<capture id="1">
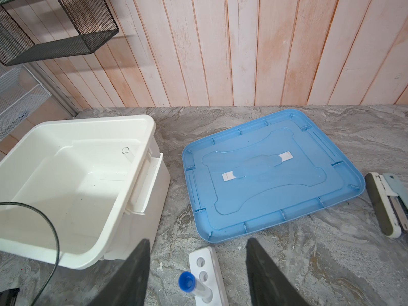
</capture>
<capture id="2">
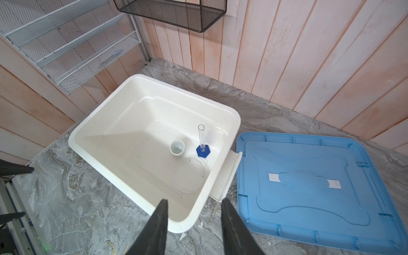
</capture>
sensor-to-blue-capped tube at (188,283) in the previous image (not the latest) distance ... 0.179 metres
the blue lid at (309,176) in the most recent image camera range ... 0.370 metres
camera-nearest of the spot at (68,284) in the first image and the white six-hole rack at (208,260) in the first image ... the white six-hole rack at (208,260) in the first image
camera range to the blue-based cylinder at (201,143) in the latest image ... 0.396 metres
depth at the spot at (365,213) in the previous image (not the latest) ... 0.319 metres
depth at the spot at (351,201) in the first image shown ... 0.333 metres
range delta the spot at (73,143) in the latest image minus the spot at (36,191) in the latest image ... -0.138 metres
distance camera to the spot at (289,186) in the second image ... 0.364 metres
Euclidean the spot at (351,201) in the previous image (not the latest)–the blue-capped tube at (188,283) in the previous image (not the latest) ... 0.333 metres
